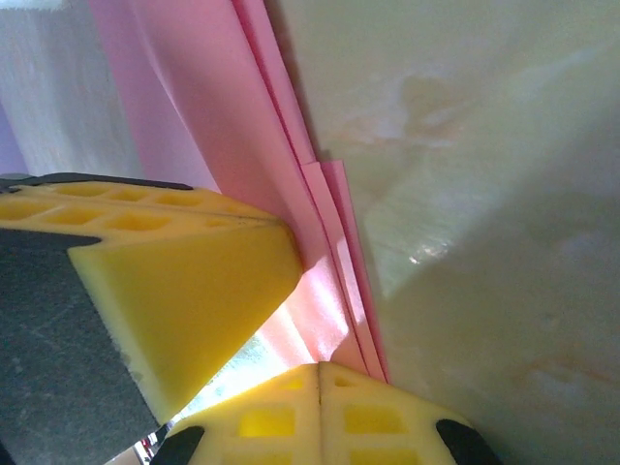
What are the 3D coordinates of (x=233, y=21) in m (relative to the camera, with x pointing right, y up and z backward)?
(-0.015, 0.041, -0.072)

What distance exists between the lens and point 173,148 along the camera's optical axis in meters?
0.118

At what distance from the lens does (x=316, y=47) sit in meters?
0.062

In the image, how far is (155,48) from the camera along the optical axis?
10.2 cm

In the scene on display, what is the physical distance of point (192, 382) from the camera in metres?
0.068

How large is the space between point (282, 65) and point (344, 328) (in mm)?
54

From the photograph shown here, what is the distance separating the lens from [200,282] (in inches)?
2.65

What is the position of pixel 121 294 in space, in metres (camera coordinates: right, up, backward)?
(-0.030, -0.010, -0.059)

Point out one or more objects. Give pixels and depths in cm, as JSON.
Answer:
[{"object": "paper", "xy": [242, 127], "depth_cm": 8.4}]

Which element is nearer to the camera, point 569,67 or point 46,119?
point 569,67

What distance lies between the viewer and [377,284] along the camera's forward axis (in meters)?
0.070

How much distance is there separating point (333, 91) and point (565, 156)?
36mm

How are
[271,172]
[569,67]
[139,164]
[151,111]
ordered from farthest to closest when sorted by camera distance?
[139,164] → [151,111] → [271,172] → [569,67]

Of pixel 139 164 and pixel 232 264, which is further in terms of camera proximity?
pixel 139 164

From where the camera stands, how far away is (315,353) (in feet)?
0.310

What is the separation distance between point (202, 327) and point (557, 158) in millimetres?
60

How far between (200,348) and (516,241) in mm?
55

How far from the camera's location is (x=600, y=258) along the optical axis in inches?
1.65
